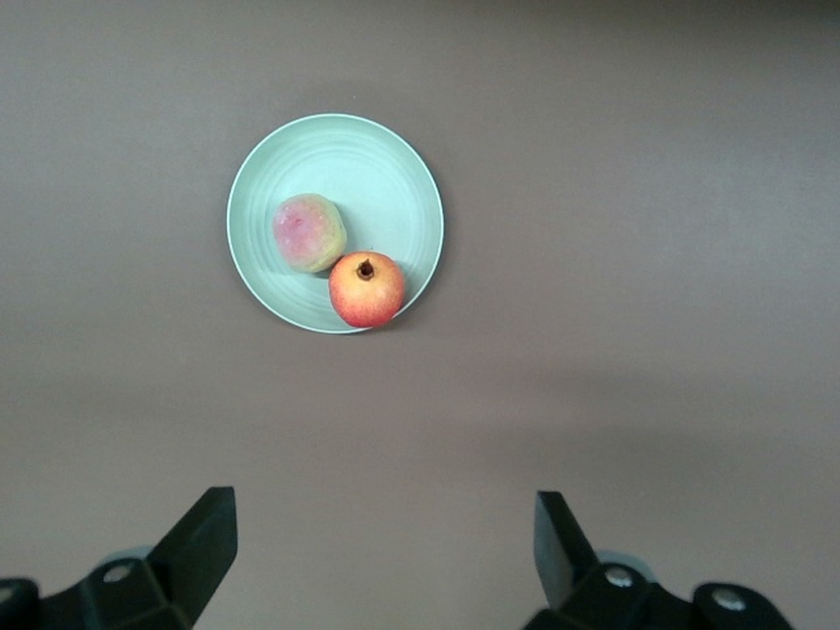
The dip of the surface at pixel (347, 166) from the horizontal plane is 2 degrees.
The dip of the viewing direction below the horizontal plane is 82 degrees.
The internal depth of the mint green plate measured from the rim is 19 millimeters.
